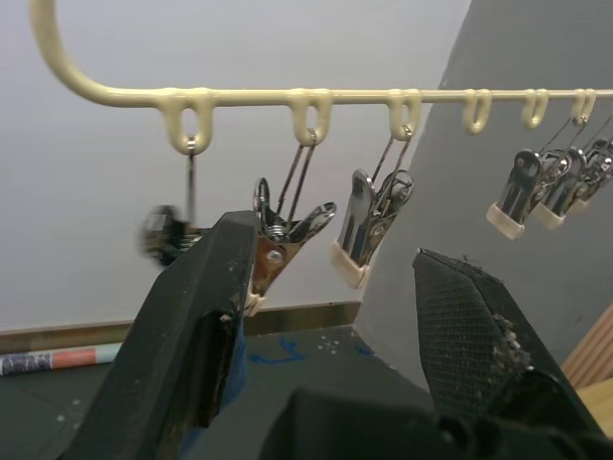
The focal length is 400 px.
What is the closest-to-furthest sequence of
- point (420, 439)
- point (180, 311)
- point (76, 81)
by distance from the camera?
point (420, 439)
point (180, 311)
point (76, 81)

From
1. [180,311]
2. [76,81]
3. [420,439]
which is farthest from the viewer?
[76,81]

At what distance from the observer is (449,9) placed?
2.618 feet

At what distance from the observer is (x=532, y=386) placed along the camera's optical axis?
6.2cm

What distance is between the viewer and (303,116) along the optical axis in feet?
0.477

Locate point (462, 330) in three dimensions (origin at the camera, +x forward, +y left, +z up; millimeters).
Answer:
(76, -30, -19)

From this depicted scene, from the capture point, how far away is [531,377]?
0.062 m

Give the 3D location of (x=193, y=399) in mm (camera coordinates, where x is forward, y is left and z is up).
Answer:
(62, 18, -26)

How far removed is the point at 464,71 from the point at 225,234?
0.861 m

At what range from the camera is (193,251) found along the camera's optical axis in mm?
77

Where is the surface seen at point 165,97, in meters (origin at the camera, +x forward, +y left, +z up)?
(0.123, 0.044, 0.041)

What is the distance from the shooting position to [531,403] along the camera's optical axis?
0.062 metres

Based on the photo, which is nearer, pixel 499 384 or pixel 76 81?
pixel 499 384

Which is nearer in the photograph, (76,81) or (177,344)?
(177,344)

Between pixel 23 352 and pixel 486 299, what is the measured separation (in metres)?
1.024

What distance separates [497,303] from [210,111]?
0.104 metres

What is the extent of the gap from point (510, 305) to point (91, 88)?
0.394ft

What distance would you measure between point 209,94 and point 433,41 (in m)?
0.829

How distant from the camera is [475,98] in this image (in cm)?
16.9

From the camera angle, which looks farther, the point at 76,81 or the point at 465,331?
the point at 76,81

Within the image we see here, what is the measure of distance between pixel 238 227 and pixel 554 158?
0.205 metres

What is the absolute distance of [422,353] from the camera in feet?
0.299

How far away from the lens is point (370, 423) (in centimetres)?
4.2
